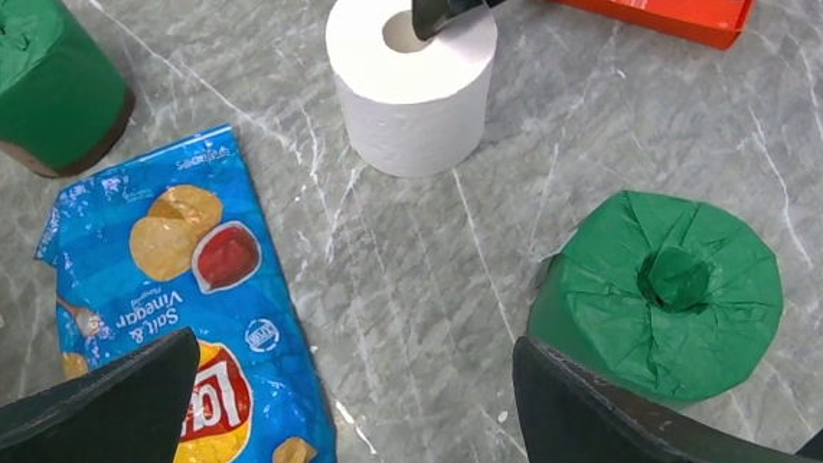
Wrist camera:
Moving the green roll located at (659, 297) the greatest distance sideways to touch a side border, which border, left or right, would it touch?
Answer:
left
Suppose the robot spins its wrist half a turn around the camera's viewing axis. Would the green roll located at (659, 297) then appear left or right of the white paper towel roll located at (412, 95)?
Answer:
left
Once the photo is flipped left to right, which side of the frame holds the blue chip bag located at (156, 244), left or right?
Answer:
right
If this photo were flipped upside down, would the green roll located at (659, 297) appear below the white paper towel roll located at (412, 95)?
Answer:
no
